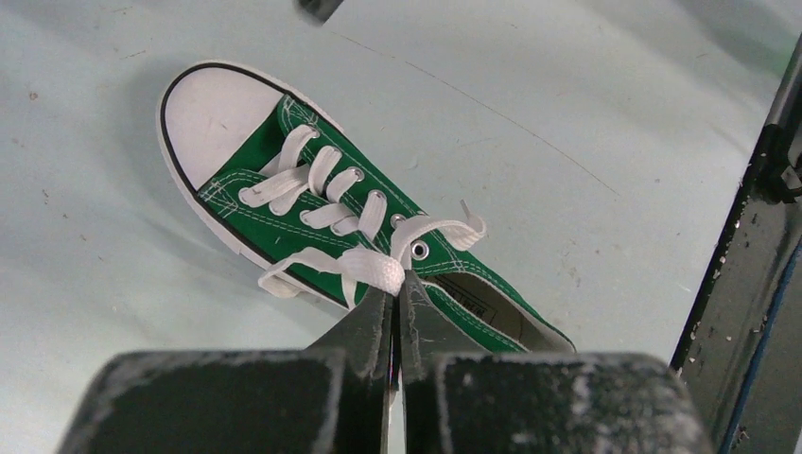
Is the gripper pointing at the shoe located at (287, 193) tightly enough, meaning within 3 cm?
Answer:
no
Hey, is the white toe cap located at (221, 101) within 8 cm of your fingertips right now?
Answer:
no
How far ahead along the tool axis is the shoe located at (287, 193) from the TCP in centimetres? Reply in plain English.
Answer:
Around 6 cm forward.
